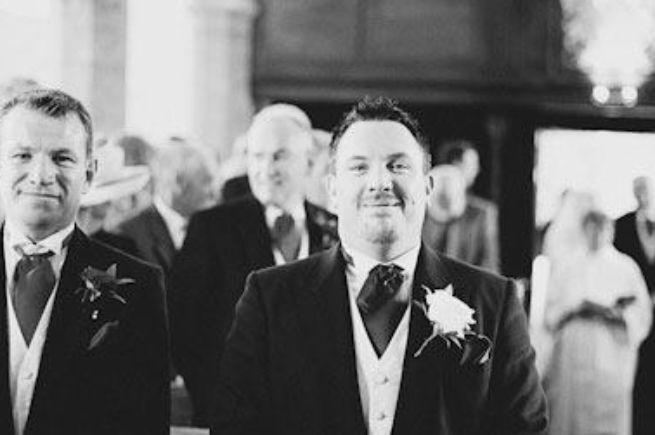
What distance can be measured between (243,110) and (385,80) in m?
1.54

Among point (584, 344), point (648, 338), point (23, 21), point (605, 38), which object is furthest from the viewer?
point (23, 21)

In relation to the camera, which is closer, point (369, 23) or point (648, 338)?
point (648, 338)

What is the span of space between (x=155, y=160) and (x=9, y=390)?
4.85m

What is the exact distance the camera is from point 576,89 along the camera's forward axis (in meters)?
14.8

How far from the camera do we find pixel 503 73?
1497cm

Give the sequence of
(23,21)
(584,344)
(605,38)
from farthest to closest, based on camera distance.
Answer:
(23,21)
(605,38)
(584,344)

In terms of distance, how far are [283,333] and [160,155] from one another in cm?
502

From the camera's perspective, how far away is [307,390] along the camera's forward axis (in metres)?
3.25

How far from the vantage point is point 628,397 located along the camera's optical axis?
880 cm

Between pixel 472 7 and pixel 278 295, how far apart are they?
39.5 feet

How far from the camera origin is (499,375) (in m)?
3.33

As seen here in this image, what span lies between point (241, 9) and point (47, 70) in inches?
139

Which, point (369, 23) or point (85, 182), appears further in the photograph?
point (369, 23)

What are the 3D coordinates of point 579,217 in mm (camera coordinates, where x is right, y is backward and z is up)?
(1526, -8603, 0)

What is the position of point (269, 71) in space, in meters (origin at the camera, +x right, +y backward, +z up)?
(-0.62, -15.15, 1.54)

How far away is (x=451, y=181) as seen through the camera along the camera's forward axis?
917 centimetres

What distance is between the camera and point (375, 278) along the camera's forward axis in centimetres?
327

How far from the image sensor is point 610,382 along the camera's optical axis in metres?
8.63

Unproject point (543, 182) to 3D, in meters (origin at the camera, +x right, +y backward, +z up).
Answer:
(2.35, -15.47, 0.38)

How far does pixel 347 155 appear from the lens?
325 centimetres

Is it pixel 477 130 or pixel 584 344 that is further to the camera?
pixel 477 130

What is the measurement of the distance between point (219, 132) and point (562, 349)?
263 inches
